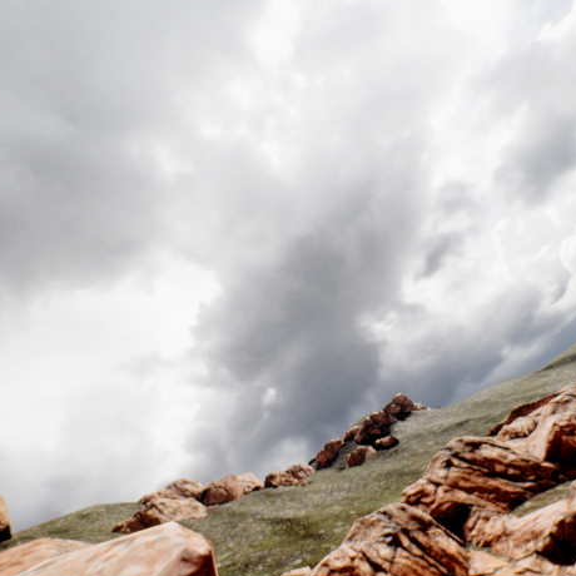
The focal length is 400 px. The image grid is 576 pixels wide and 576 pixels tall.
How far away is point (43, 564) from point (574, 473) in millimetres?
44003

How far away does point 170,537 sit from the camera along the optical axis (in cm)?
1337

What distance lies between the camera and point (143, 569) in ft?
39.6

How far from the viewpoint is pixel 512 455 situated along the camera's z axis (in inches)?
1614

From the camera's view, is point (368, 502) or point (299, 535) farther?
point (368, 502)

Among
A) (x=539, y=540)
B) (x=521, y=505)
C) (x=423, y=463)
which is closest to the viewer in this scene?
(x=539, y=540)

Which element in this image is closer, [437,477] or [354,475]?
[437,477]

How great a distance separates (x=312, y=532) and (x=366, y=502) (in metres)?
9.68

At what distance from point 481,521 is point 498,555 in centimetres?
450

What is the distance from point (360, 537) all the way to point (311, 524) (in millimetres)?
26094

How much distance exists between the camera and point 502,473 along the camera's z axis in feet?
128

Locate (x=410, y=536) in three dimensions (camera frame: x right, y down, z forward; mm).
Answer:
(9888, 20030, 30123)

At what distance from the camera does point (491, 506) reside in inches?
1425

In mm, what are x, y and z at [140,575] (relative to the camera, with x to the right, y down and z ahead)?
(-4303, 8617, 11821)

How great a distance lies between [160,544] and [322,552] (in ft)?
132

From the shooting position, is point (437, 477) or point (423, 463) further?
point (423, 463)

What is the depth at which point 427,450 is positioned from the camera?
2833 inches

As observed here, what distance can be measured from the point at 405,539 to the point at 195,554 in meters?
24.2

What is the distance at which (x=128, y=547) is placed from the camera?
13.6 meters

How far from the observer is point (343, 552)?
29302 millimetres

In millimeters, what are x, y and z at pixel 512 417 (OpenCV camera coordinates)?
(38736, 22491, 64210)

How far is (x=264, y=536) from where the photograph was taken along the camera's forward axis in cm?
5751

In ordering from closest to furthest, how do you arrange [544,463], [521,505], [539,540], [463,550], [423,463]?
[539,540], [463,550], [521,505], [544,463], [423,463]
